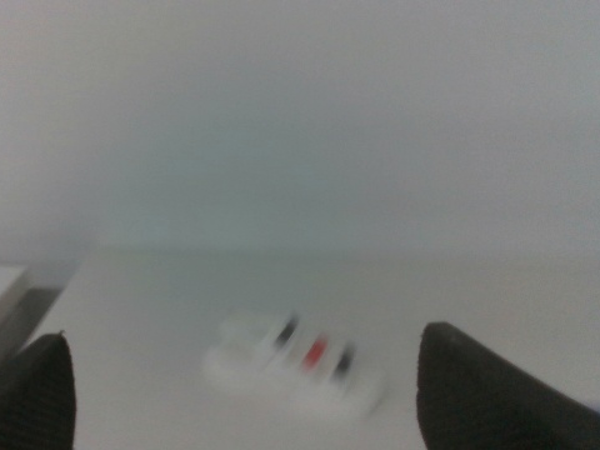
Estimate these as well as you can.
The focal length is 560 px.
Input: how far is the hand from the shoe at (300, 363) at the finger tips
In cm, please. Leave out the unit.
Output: 33.2
